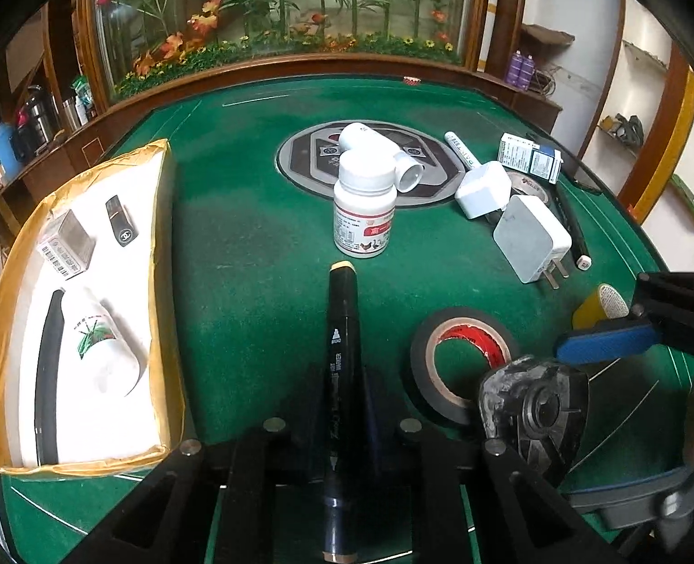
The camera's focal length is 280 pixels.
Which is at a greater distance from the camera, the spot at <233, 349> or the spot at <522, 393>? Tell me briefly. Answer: The spot at <233, 349>, by depth.
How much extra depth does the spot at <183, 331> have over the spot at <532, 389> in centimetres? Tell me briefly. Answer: 5.2 cm more distance.
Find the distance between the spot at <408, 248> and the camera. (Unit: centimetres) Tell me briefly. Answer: 18.1 cm or so.
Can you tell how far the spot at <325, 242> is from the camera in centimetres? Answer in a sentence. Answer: I'd estimate 18.0 cm.
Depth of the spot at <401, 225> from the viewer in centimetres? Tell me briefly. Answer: Roughly 19.5 cm from the viewpoint.
